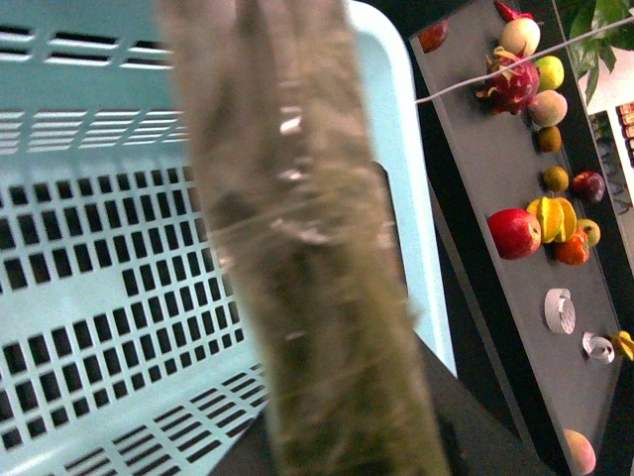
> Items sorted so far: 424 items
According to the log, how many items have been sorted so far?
So far, 424 items have been sorted.
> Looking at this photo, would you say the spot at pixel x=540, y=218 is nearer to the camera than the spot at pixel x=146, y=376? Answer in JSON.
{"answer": false}
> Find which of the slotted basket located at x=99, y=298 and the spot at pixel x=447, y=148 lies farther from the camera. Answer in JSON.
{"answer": "spot at pixel x=447, y=148"}
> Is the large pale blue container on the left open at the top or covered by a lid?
It is open at the top, with no lid on it.
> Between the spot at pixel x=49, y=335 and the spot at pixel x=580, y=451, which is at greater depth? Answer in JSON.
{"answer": "spot at pixel x=580, y=451"}
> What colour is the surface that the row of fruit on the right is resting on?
The fruit is resting on a dark grey surface.
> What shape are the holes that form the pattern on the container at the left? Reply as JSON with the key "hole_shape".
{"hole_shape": "rectangular"}
